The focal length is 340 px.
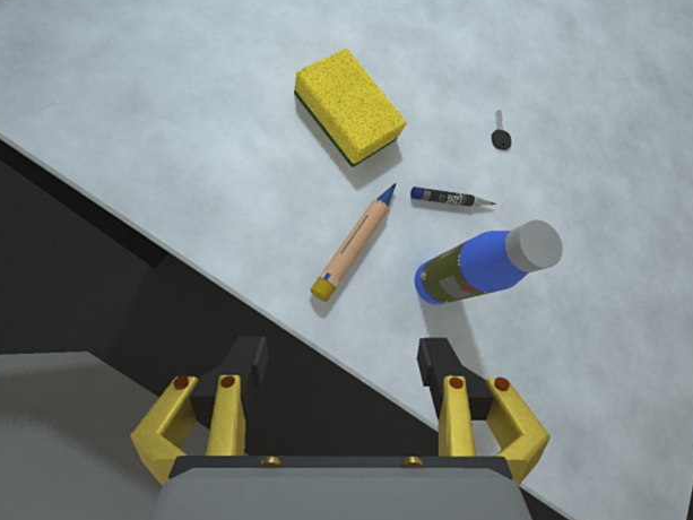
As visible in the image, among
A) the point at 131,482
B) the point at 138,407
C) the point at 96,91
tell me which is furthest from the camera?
the point at 138,407

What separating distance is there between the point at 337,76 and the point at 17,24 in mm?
281

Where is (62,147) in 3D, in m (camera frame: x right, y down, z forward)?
(-0.234, -0.093, 0.285)

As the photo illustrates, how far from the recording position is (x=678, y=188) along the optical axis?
0.445m

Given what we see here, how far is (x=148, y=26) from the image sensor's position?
1.077ft

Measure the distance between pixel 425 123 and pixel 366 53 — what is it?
0.102 m

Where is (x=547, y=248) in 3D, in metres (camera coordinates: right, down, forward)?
(0.121, -0.007, 0.206)

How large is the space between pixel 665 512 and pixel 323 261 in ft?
1.333

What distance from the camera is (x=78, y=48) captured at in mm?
308

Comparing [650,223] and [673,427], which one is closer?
[673,427]

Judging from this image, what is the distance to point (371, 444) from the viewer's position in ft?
3.786

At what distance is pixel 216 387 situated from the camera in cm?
11.4

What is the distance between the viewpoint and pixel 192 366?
1088mm

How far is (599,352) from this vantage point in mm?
358

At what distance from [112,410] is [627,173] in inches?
40.65

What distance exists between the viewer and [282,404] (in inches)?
44.13

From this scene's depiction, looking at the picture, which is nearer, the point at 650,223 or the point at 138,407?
the point at 650,223
